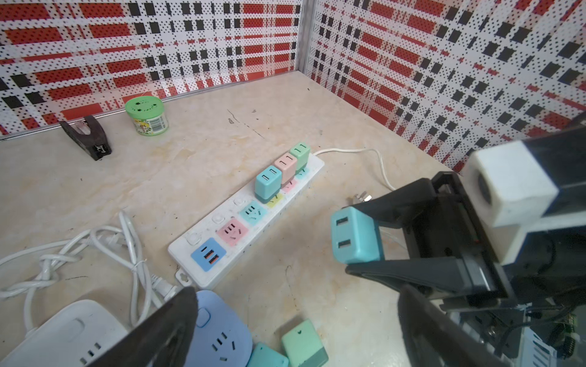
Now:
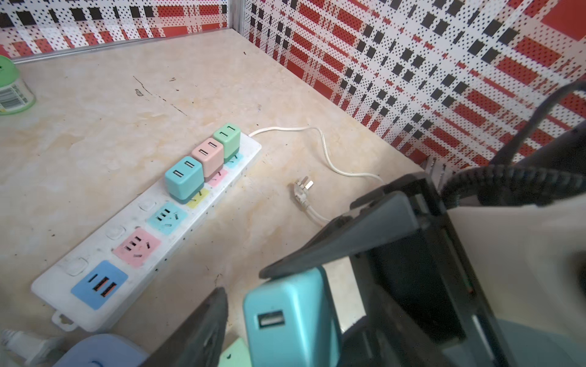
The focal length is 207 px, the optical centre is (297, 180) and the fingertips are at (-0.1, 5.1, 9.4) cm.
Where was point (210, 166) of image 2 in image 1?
[286, 175]
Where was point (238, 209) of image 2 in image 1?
[304, 214]
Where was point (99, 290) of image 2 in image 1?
[207, 258]
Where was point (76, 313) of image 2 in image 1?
[194, 271]
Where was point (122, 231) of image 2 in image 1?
[222, 219]
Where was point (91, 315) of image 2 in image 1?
[202, 274]
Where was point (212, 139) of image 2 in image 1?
[289, 153]
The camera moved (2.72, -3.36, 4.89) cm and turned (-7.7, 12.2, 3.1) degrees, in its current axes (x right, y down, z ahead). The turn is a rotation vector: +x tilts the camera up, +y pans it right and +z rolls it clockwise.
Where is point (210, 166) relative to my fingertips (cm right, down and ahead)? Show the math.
In image 1: (286, 175)
Lens distortion: small
Without the rotation = (286, 175) rotated by (7.7, -12.2, -3.1) degrees = (239, 148)
Parallax in x = 239 - 210 = 29 px
Pixels from centre = 239 - 297 = -58 px
Depth = (focal length * move right - pixels from centre * move ahead) / parallax = (207 * 2.72 - (-58) * 4.89) / 29 = (563.04 - (-283.62)) / 29 = 846.66 / 29 = 29.2 cm
Right of the camera = (x - centre x) * depth / focal length = (210 - 297) * 29.2 / 207 = -12.3 cm
Down from the camera = (y - centre y) * depth / focal length = (166 - 180) * 29.2 / 207 = -2.0 cm
From the fingertips = (right, down, depth) - fingertips = (-12.3, -2.0, 29.2) - (-0.1, 5.1, 9.4) = (-12.2, -7.1, 19.8) cm
If I closed now, would that point be between the fingertips? no
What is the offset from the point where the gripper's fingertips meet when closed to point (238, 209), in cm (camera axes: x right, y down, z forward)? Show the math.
In image 1: (304, 214)
Lens distortion: small
Without the rotation = (304, 214) rotated by (7.7, -12.2, -3.1) degrees = (261, 187)
Parallax in x = 261 - 238 = 23 px
Pixels from centre = 261 - 297 = -36 px
Depth = (focal length * move right - pixels from centre * move ahead) / parallax = (207 * 2.72 - (-36) * 4.89) / 23 = (563.04 - (-176.04)) / 23 = 739.08 / 23 = 32.1 cm
Right of the camera ≈ -9.1 cm
Down from the camera ≈ 4.1 cm
From the fingertips = (right, down, depth) - fingertips = (-9.1, 4.1, 32.1) - (-0.1, 5.1, 9.4) = (-9.0, -1.0, 22.7) cm
If I closed now, would that point be between the fingertips? no
